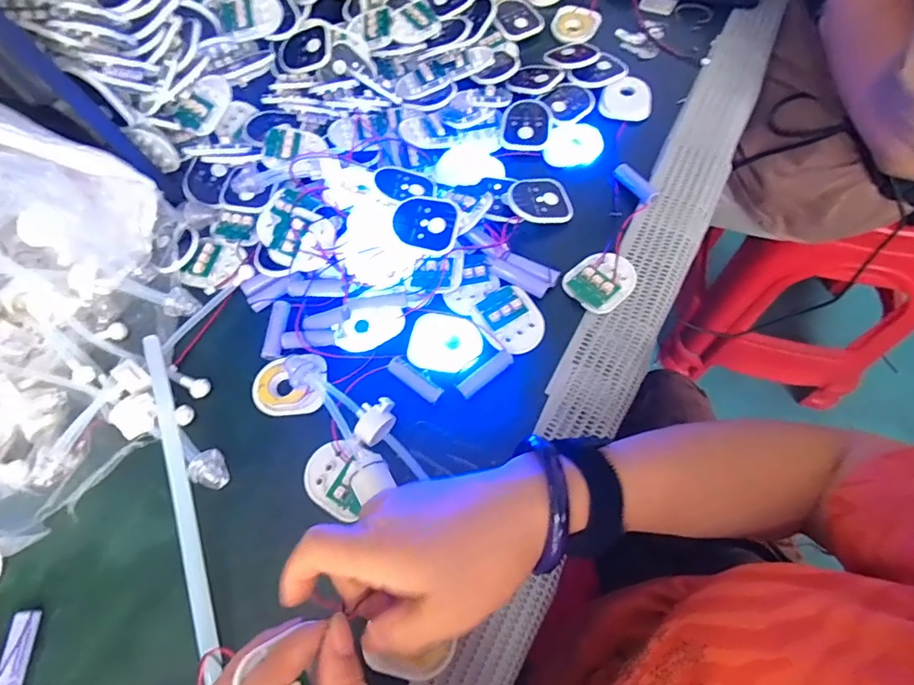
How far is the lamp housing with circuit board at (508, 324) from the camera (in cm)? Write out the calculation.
Edges: (486, 295), (539, 344)
Real size: about 5.9 cm
Size in the image = sqrt((539 - 486)^2 + (344 - 295)^2) = 72 px
Focal length: about 500 px
Distance from the camera = focal length * real size / size in the image = 500 * 5.9 / 72 = 41.0 cm
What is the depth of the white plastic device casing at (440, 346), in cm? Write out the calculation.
Edges: (408, 343), (483, 343)
Real size: about 6.1 cm
Size in the image = 483 - 408 = 75 px
Distance from the camera = focal length * real size / size in the image = 500 * 6.1 / 75 = 40.7 cm
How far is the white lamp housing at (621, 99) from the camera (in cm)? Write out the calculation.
Edges: (598, 99), (652, 99)
Real size: about 5.5 cm
Size in the image = 652 - 598 = 54 px
Distance from the camera = focal length * real size / size in the image = 500 * 5.5 / 54 = 50.9 cm
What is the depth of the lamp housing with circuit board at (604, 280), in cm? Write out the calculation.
Edges: (576, 301), (627, 259)
Real size: about 5.5 cm
Size in the image = sqrt((627 - 576)^2 + (301 - 259)^2) = 66 px
Distance from the camera = focal length * real size / size in the image = 500 * 5.5 / 66 = 41.7 cm
